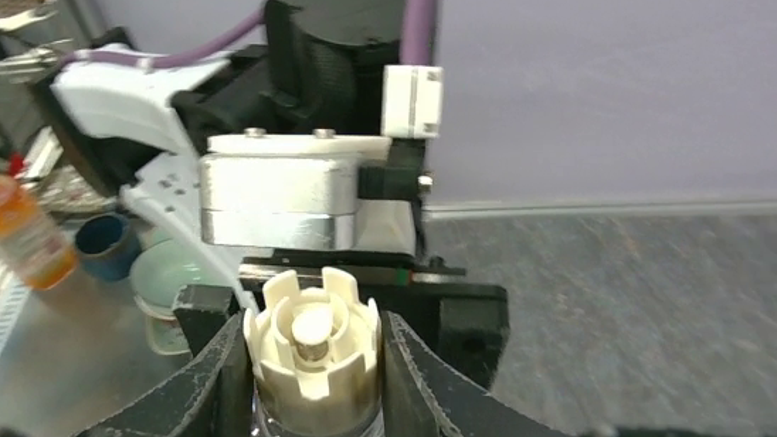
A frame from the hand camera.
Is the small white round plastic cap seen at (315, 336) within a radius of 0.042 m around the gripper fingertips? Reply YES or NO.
YES
